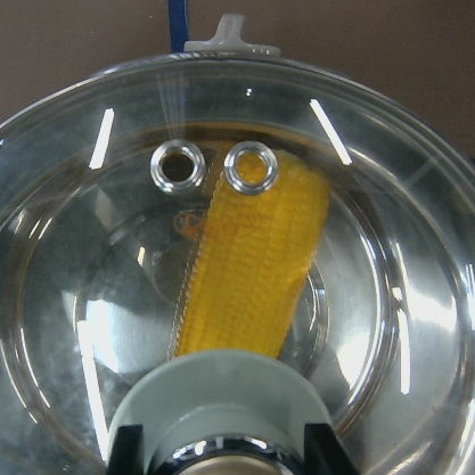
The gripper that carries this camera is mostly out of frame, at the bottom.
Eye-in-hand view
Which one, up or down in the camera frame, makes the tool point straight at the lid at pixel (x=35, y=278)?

Up

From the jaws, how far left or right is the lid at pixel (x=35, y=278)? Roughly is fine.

3 inches to the left

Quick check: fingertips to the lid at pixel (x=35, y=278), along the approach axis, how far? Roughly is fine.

Approx. 3 inches

